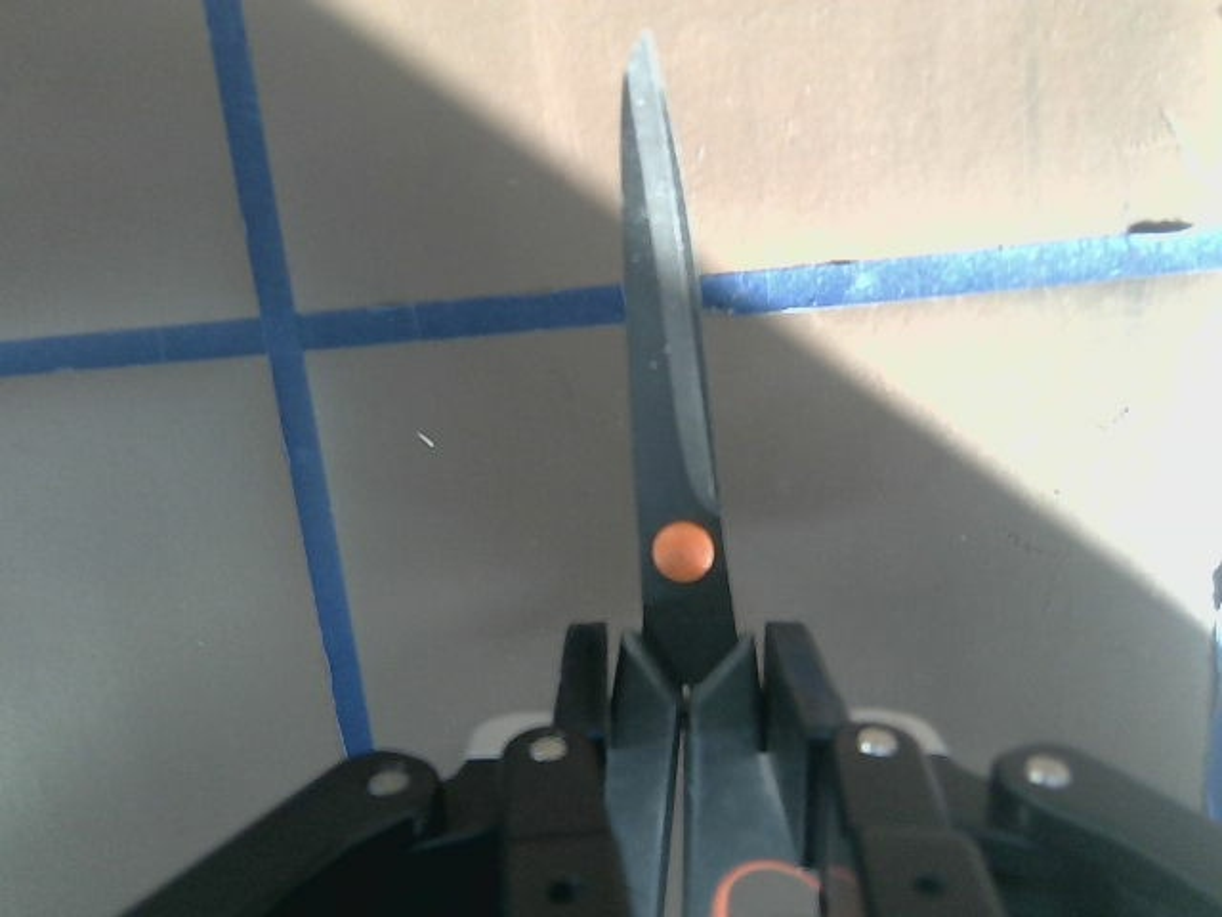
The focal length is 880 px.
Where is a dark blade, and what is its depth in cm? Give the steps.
Location: (690, 619)
Opposite edges: (630, 361), (702, 357)
Apparent size = sqrt((702 - 630)^2 + (361 - 357)^2) = 72 px
True size: about 1.2 cm
Distance = focal length * true size / apparent size = 880 * 1.2 / 72 = 14.7 cm
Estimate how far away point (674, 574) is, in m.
0.143
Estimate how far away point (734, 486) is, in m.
0.217
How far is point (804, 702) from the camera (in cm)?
12.2
